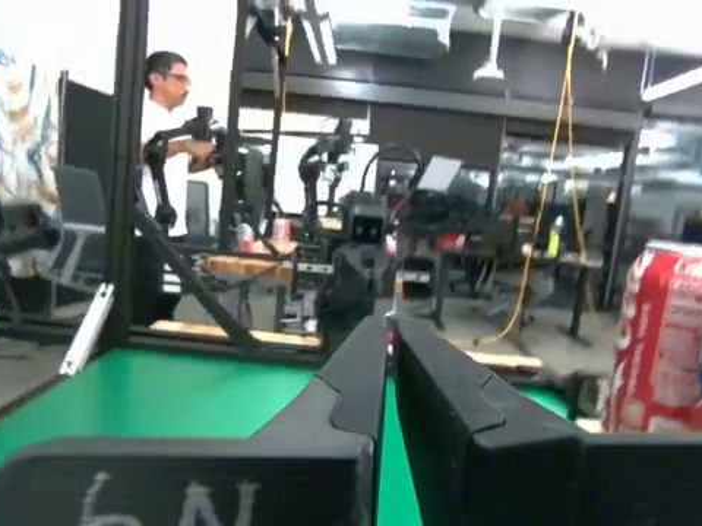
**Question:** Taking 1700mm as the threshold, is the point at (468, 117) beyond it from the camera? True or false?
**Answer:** True

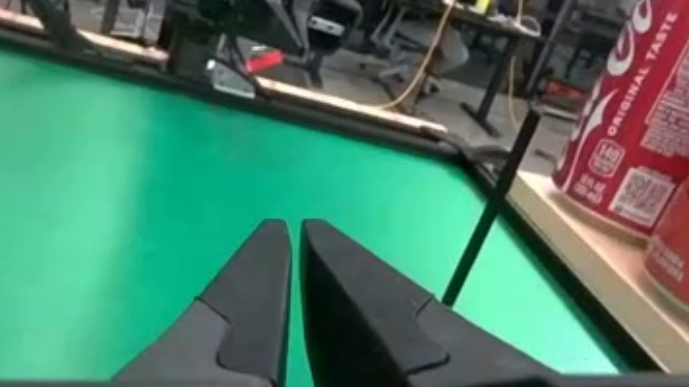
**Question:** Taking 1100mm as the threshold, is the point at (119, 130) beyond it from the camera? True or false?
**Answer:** False

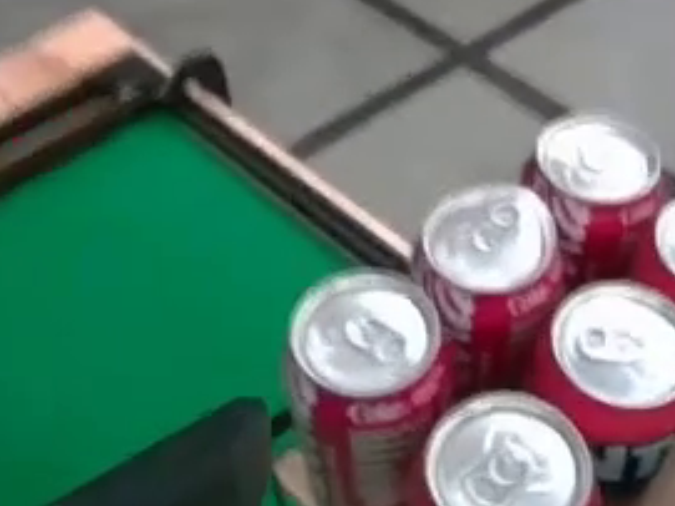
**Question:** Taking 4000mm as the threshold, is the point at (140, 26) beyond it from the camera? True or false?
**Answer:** False

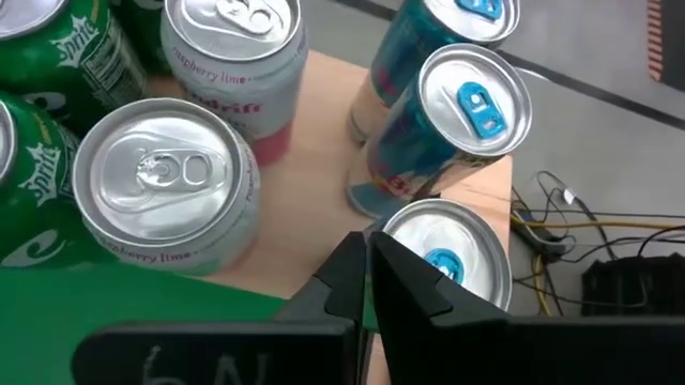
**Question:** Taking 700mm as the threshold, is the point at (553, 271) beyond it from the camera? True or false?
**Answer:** True

